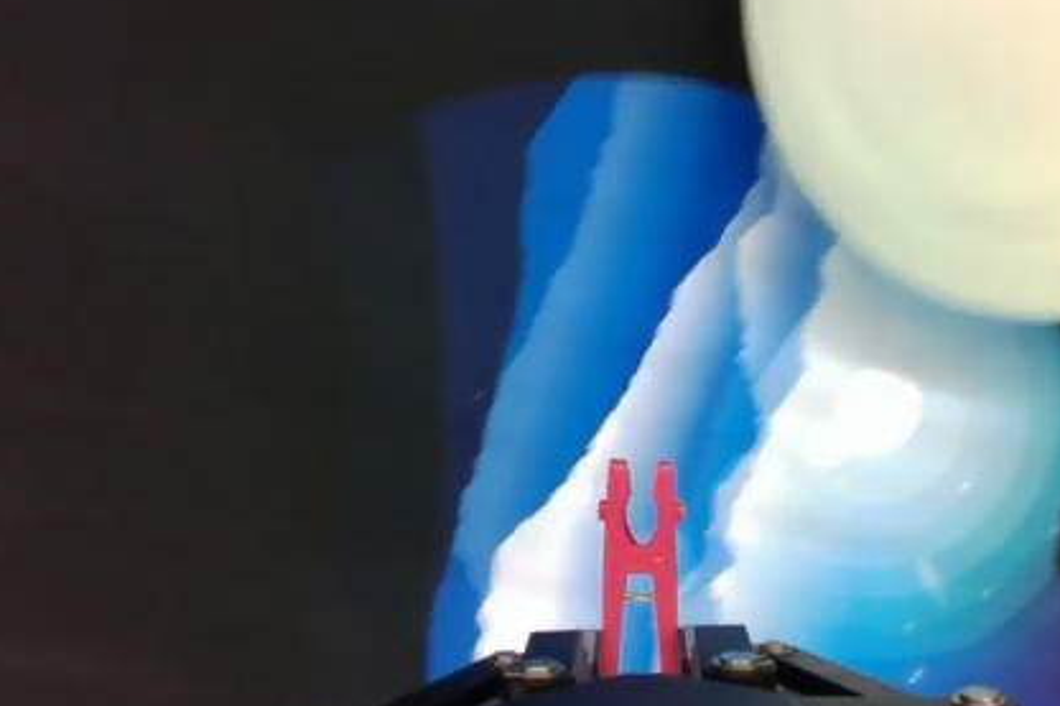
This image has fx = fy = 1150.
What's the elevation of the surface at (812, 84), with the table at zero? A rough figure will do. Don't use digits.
two centimetres
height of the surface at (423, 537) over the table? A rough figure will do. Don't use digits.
zero centimetres
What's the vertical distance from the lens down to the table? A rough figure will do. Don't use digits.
thirty-eight centimetres
